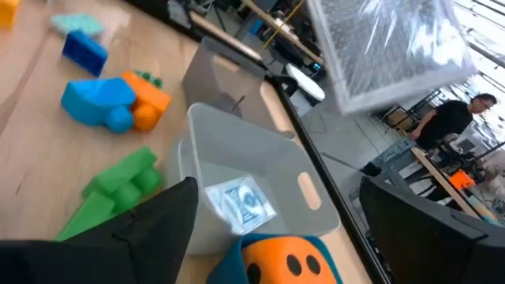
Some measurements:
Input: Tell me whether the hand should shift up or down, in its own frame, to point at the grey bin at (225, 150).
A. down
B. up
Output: A
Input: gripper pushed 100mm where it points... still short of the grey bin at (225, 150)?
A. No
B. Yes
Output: B
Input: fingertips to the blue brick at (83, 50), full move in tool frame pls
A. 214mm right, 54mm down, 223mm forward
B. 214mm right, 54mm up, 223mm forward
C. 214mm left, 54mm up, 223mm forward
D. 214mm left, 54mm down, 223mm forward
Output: C
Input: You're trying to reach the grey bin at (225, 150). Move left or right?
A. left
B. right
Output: A
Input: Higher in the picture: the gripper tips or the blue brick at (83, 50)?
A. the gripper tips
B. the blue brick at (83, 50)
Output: B
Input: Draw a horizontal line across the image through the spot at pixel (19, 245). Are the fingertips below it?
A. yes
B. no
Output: B
